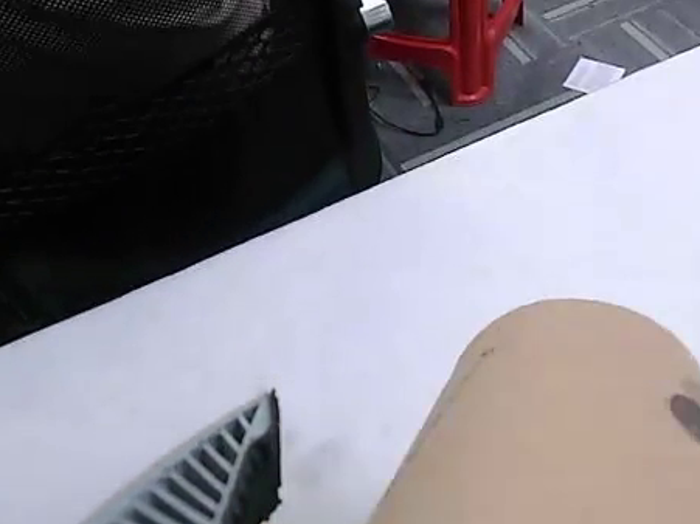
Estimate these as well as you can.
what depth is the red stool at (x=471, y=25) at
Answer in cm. 102.0
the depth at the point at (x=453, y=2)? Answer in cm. 101.9
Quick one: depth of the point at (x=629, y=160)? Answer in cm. 36.4
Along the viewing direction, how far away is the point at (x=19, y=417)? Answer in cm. 32.9
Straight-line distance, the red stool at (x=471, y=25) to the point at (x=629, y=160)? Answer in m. 0.715
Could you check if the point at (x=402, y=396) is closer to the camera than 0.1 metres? No
